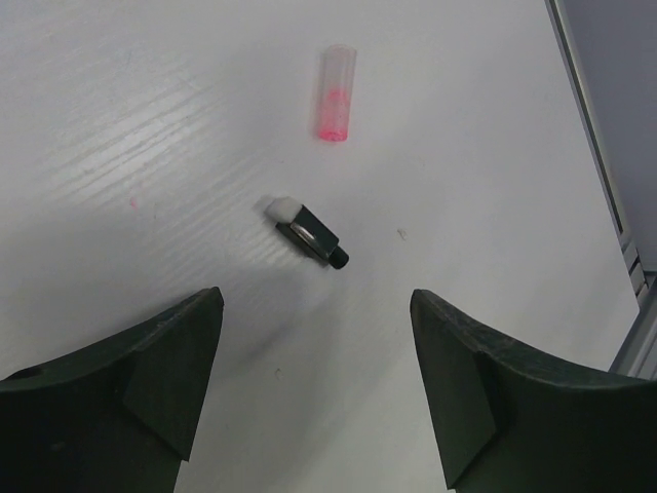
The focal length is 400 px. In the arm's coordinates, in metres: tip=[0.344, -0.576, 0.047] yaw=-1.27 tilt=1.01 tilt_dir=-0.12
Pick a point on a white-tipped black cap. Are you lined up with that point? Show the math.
White-tipped black cap: pixel (313, 236)
Where the gripper would land if lowered vertically: (287, 290)
Offset right in the picture ~ 0.005 m
Offset up in the picture ~ 0.023 m
Picture right, in the arm's axes = (cos(yaw), sin(yaw)) = (cos(-1.27), sin(-1.27)) = (0.296, -0.955)
Picture up, in the arm's axes = (-sin(yaw), cos(yaw)) = (0.955, 0.296)
Move = offset right * picture right + offset up * picture up = 0.005 * (0.296, -0.955) + 0.023 * (0.955, 0.296) = (0.023, 0.002) m
Goal = tip + move = (0.344, -0.576) + (0.023, 0.002) = (0.367, -0.574) m
Distance to move = sqrt(0.023**2 + 0.002**2) = 0.023 m
Lined up (within 0.02 m)? 0.023 >= 0.02, so no
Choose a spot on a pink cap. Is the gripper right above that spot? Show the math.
Pink cap: pixel (336, 92)
Where the gripper would land if lowered vertically: (287, 290)
Offset right in the picture ~ 0.020 m
Offset up in the picture ~ 0.085 m
Picture right, in the arm's axes = (cos(yaw), sin(yaw)) = (cos(-1.27), sin(-1.27)) = (0.296, -0.955)
Picture up, in the arm's axes = (-sin(yaw), cos(yaw)) = (0.955, 0.296)
Move = offset right * picture right + offset up * picture up = 0.020 * (0.296, -0.955) + 0.085 * (0.955, 0.296) = (0.087, 0.006) m
Goal = tip + move = (0.344, -0.576) + (0.087, 0.006) = (0.431, -0.570) m
Distance to move = sqrt(0.087**2 + 0.006**2) = 0.087 m
Lined up (within 0.02 m)? 0.087 >= 0.02, so no
